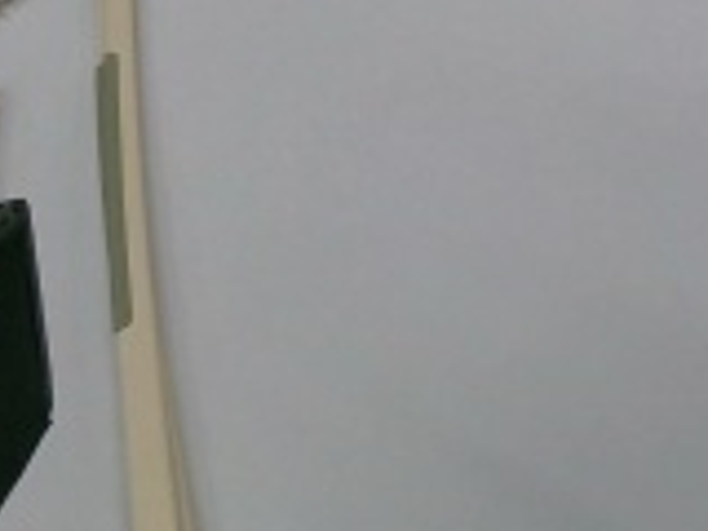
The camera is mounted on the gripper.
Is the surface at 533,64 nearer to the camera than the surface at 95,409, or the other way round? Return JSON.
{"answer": "surface at 95,409"}

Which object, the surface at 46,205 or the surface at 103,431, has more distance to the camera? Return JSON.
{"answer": "surface at 46,205"}

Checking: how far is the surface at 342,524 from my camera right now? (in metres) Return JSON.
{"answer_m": 0.249}

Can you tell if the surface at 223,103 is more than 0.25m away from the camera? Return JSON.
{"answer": true}

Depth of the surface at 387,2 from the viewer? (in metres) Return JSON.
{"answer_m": 0.413}

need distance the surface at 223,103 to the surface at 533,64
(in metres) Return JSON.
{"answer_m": 0.123}

